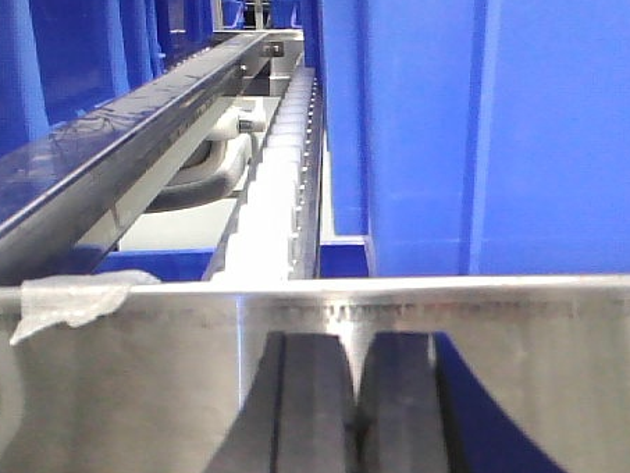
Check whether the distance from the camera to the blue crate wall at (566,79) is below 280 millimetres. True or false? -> True.
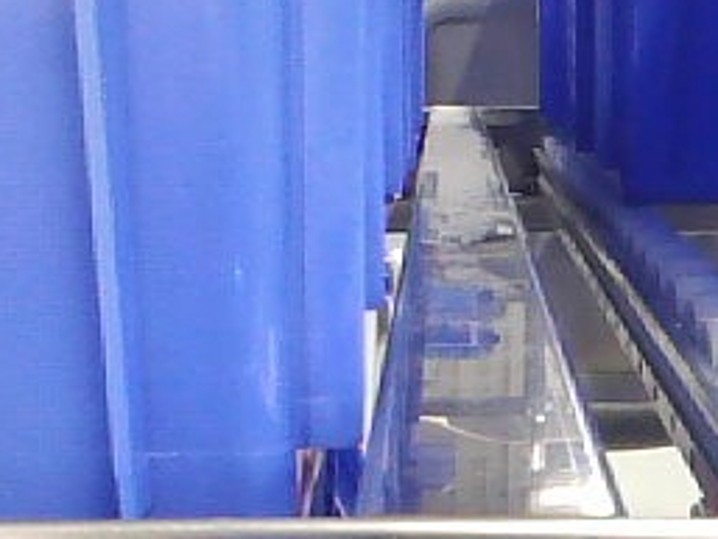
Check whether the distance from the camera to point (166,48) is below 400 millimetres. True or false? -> True.
